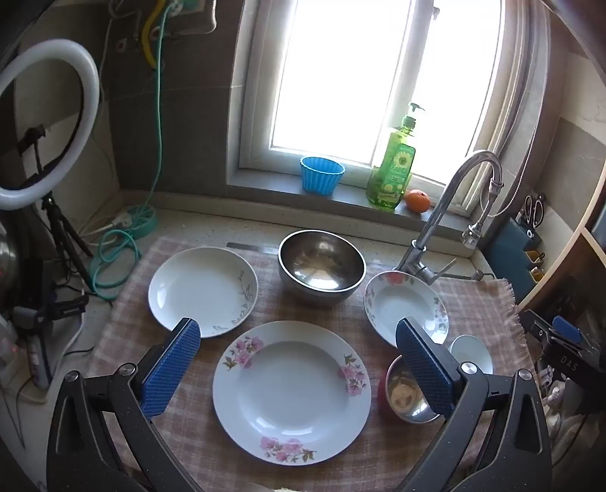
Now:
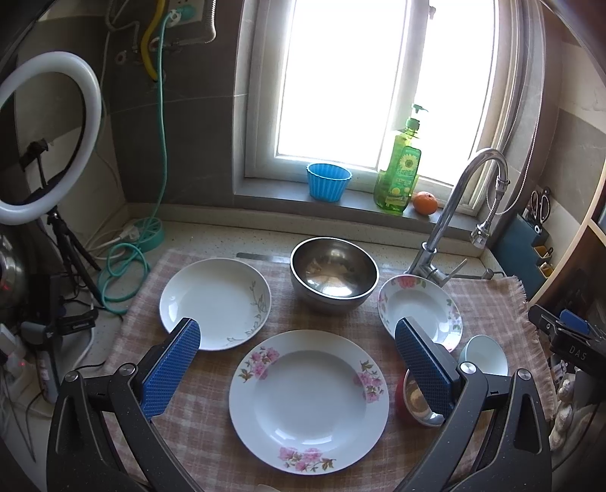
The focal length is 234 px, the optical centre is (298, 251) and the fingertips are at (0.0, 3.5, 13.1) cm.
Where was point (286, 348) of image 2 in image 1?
[271, 338]
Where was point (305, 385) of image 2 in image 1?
[288, 375]
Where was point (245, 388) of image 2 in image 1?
[229, 377]
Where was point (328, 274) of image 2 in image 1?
[316, 267]
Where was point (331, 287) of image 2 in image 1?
[318, 279]
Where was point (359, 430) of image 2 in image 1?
[341, 423]
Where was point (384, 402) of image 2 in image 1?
[366, 396]
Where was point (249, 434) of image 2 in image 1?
[231, 423]
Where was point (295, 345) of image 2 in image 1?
[280, 336]
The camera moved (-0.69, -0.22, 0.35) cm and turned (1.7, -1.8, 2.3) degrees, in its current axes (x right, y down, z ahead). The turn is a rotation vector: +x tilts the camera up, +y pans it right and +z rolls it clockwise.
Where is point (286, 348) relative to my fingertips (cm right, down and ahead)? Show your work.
Same point in image 1: (271, 338)
Lens distortion: small
Corrected for the turn = (271, 338) rotated by (-1.7, 1.8, -2.3) degrees = (282, 347)
Parallax in x = 282 − 286 = -4 px, too small to triangulate
Estimated depth ≈ 30.0 cm
Right of the camera ≈ -1.6 cm
Down from the camera ≈ 13.3 cm
Offset = (right, down, depth) − fingertips = (-1.6, 13.3, 30.0) − (0.0, 3.5, 13.1) = (-1.6, 9.8, 16.9) cm
Between the fingers? no
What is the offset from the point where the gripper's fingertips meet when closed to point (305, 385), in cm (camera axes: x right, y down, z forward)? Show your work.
Same point in image 1: (288, 375)
Lens distortion: too large to triangulate
Estimated depth ≈ 27.3 cm
Right of the camera ≈ 0.8 cm
Down from the camera ≈ 17.8 cm
Offset = (right, down, depth) − fingertips = (0.8, 17.8, 27.3) − (0.0, 3.5, 13.1) = (0.8, 14.3, 14.2) cm
Between the fingers? no
